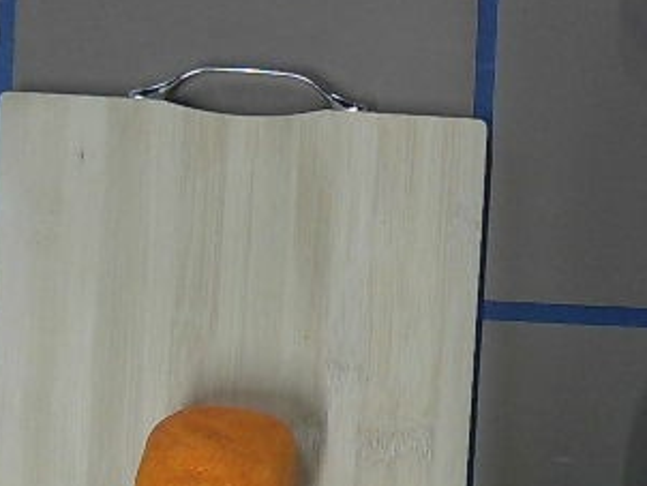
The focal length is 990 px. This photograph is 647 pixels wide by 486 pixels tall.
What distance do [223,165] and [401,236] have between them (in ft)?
0.310

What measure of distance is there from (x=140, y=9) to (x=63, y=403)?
0.201 meters

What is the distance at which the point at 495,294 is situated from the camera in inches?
19.45

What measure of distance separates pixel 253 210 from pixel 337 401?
103 millimetres

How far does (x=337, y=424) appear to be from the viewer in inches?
19.42

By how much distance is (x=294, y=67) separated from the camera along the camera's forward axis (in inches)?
19.80

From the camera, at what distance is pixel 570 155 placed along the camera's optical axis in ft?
1.602

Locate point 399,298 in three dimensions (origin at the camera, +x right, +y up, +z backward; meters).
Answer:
(0.038, -0.028, -0.489)

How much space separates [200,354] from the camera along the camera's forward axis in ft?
1.642

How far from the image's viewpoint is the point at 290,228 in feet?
1.624

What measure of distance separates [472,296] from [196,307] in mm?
137

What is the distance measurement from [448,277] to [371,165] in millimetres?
67

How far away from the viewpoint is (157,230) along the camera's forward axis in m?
0.503

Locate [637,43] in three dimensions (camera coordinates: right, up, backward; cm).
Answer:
(15.6, 9.9, -48.4)

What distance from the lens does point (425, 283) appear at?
1.600ft

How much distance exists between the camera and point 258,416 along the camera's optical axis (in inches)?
18.50

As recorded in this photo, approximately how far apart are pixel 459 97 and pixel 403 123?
32 mm

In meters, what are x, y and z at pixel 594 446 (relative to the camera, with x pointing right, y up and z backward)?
(0.136, -0.103, -0.489)
